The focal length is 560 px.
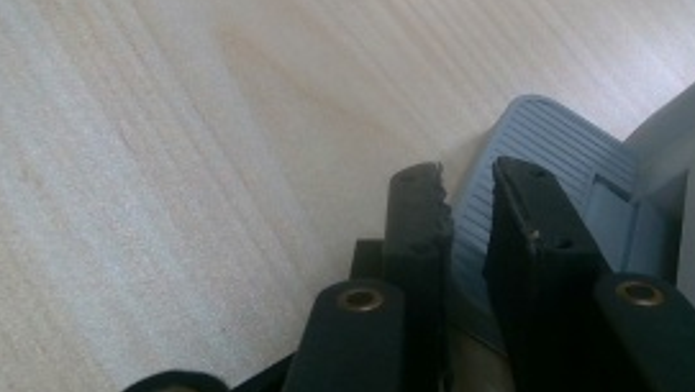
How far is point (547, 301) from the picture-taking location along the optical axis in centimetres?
7.1

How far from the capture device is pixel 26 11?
11.1cm

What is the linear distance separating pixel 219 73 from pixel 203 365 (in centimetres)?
6.1

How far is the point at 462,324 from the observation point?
3.81 inches

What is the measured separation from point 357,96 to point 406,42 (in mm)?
28

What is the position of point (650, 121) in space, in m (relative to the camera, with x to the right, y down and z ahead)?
(0.081, -0.020, 0.139)

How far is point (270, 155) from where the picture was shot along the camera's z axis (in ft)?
0.39

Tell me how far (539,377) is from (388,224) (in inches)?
1.18

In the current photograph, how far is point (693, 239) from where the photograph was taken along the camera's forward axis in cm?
9.1

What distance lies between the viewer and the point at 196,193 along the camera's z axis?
108mm

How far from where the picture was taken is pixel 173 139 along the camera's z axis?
111 mm

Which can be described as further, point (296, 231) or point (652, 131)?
point (652, 131)

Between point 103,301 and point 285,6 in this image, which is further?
point 285,6

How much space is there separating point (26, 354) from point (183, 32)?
2.74 inches

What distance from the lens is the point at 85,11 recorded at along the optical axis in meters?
0.12

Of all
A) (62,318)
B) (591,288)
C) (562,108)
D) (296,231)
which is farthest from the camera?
(562,108)

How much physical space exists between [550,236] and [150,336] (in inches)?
2.52

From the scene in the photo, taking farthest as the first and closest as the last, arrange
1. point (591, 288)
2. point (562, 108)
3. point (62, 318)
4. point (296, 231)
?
point (562, 108), point (296, 231), point (62, 318), point (591, 288)

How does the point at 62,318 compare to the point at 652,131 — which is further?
the point at 652,131

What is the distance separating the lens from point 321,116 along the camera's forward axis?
0.13m

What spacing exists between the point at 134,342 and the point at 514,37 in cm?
14.1

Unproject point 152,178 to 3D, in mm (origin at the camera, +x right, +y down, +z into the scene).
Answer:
(-35, -3, 106)

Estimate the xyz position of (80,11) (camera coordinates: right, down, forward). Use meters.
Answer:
(-0.053, -0.037, 0.116)
